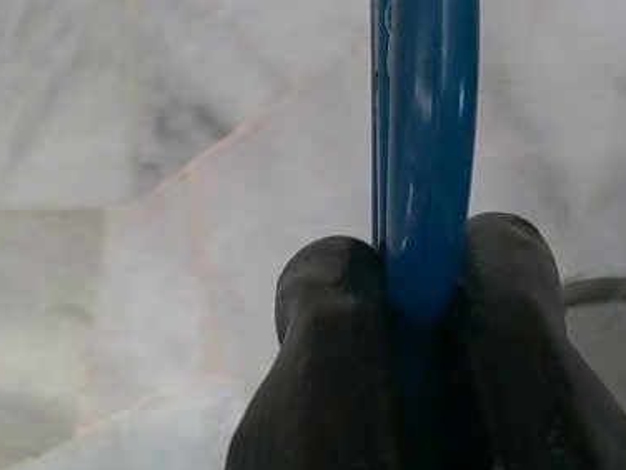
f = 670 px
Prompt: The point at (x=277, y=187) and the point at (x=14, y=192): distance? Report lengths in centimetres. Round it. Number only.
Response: 26

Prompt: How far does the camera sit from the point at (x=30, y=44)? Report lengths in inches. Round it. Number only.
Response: 27

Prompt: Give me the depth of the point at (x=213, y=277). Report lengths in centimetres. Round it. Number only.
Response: 65

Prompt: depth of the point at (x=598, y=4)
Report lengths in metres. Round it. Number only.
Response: 0.63

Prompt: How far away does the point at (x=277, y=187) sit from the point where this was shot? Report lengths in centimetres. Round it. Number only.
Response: 65

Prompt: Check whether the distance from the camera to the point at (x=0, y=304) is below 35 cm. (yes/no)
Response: No.

